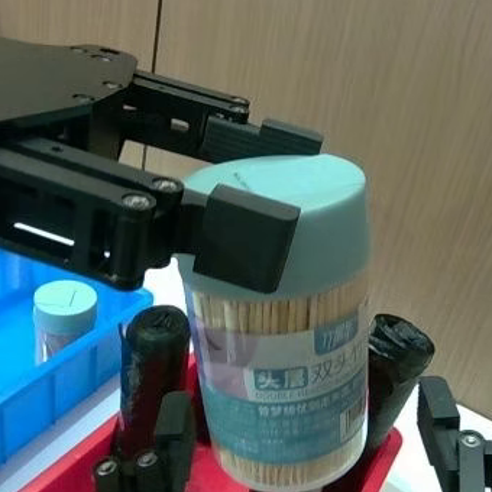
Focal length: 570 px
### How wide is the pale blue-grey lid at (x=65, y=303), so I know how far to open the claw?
~4.7 centimeters.

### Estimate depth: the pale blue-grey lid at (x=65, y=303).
~46.2 centimeters.

